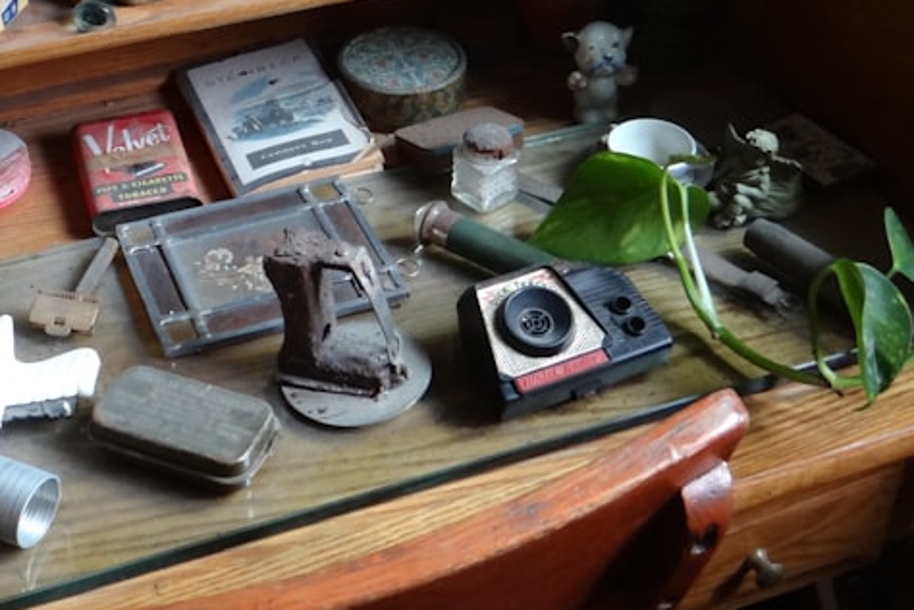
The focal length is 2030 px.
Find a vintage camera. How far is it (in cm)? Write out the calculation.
Position in the image: (558, 332)
Endpoints: (461, 338), (668, 329)
Apparent size = √((668 - 461)² + (338 - 329)²) = 207 px
Physical size ≈ 12.5 cm
Depth = focal length × physical size / apparent size = 2030 × 12.5 / 207 = 122.6 cm
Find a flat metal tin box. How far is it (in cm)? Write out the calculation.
Position in the image: (186, 425)
Endpoints: (93, 404), (272, 446)
Apparent size = √((272 - 93)² + (446 - 404)²) = 184 px
Physical size ≈ 10.7 cm
Depth = focal length × physical size / apparent size = 2030 × 10.7 / 184 = 118.0 cm
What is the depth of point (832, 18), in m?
1.406
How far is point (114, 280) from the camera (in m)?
1.324
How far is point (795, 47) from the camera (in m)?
1.461
